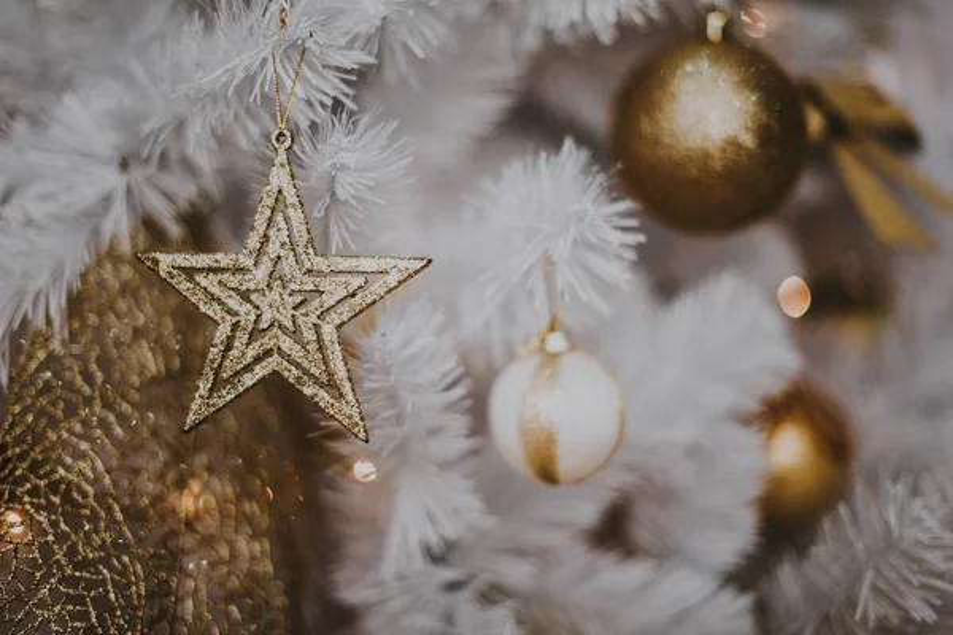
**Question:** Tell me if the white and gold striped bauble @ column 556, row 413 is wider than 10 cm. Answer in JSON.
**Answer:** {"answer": false}

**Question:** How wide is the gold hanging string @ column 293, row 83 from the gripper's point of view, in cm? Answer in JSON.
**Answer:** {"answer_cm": 1.0}

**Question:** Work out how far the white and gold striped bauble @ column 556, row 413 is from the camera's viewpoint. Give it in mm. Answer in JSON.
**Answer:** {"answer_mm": 455}

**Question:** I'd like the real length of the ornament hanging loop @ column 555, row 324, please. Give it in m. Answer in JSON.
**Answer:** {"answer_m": 0.040}

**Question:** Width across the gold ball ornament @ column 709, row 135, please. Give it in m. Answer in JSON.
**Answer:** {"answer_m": 0.081}

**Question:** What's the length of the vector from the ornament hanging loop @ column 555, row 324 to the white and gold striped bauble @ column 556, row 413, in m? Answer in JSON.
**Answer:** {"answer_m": 0.043}

